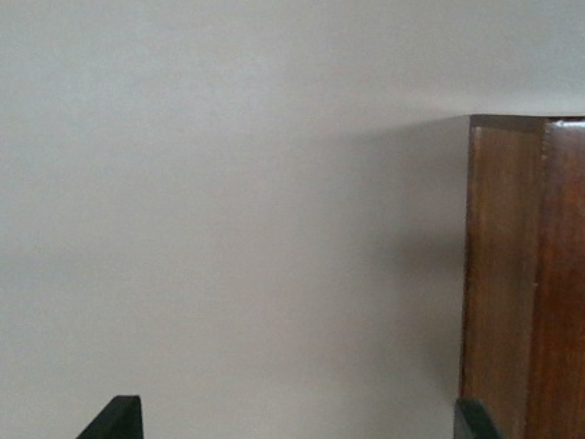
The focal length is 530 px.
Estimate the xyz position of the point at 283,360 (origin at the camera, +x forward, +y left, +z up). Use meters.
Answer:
(0.612, 0.009, -0.163)

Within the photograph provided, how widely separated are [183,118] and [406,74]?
237mm

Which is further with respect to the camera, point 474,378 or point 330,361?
point 330,361

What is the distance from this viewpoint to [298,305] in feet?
1.959

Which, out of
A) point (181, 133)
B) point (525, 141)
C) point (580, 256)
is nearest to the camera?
point (580, 256)

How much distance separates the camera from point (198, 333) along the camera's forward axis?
0.615 metres

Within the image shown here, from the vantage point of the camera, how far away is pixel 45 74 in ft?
1.882

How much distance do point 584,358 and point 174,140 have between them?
43.6cm

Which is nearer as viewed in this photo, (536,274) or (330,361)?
(536,274)

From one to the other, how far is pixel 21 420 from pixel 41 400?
40 mm

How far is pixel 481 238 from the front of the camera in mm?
504

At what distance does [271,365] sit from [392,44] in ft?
1.241

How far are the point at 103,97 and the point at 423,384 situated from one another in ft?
1.558

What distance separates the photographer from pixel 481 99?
0.534 meters

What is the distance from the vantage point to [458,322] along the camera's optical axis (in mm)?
583

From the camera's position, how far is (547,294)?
1.154 feet

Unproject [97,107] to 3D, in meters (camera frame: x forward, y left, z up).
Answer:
(0.575, 0.205, 0.118)

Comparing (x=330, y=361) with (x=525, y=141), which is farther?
(x=330, y=361)

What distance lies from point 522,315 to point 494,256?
0.301 ft

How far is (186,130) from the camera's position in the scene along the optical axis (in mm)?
571

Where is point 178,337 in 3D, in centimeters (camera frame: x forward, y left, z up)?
(61.9, 13.0, -13.6)

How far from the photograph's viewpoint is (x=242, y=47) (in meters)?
0.548

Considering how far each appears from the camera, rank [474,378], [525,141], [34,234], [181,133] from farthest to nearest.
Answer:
[34,234] → [181,133] → [474,378] → [525,141]
